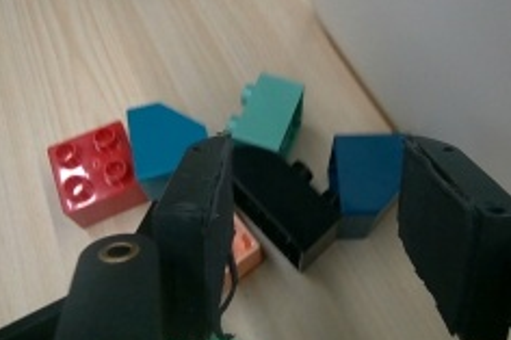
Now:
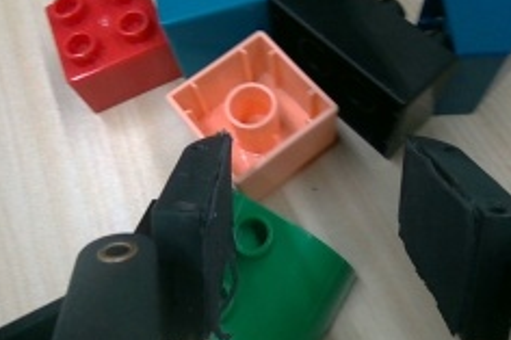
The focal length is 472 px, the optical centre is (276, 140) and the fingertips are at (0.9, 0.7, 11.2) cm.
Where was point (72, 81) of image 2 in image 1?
[67, 209]
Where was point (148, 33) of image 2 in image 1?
[126, 178]
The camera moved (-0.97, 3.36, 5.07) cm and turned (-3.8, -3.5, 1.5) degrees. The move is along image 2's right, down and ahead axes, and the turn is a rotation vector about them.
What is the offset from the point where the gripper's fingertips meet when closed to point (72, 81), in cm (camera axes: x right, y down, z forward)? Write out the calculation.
Same point in image 1: (67, 209)
Lens distortion: small
With the camera's turn undone = (67, 209) rotated by (3.8, 3.5, -1.5) degrees = (103, 181)
Disparity in y = 181 − 81 = 100 px
Pixels from centre = 181 − 140 = 41 px
Depth = (focal length × move down − pixels from centre × move ahead) / disparity = (472 × 3.36 − 41 × 5.07) / 100 = (1585.92 − 207.87) / 100 = 1378.05 / 100 = 13.8 cm
Right of the camera = (x − centre x) × depth / focal length = (72 − 276) × 13.8 / 472 = -6.0 cm
Down from the camera = (y − centre y) × depth / focal length = (81 − 140) × 13.8 / 472 = -1.7 cm
From the fingertips = (right, down, depth) − fingertips = (-6.0, -1.7, 13.8) − (0.9, 0.7, 11.2) = (-6.9, -2.4, 2.6) cm
If I closed now, would that point be between the fingertips? no
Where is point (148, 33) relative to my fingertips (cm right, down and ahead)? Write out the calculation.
Same point in image 1: (126, 178)
Lens distortion: small
With the camera's turn undone = (126, 178) rotated by (3.8, 3.5, -1.5) degrees = (158, 150)
Disparity in y = 150 − 33 = 117 px
Pixels from centre = 150 − 140 = 10 px
Depth = (focal length × move down − pixels from centre × move ahead) / disparity = (472 × 3.36 − 10 × 5.07) / 117 = (1585.92 − 50.7) / 117 = 1535.22 / 117 = 13.1 cm
Right of the camera = (x − centre x) × depth / focal length = (148 − 276) × 13.1 / 472 = -3.6 cm
Down from the camera = (y − centre y) × depth / focal length = (33 − 140) × 13.1 / 472 = -3.0 cm
From the fingertips = (right, down, depth) − fingertips = (-3.6, -3.0, 13.1) − (0.9, 0.7, 11.2) = (-4.5, -3.7, 1.9) cm
If I closed now, would that point be between the fingertips? no
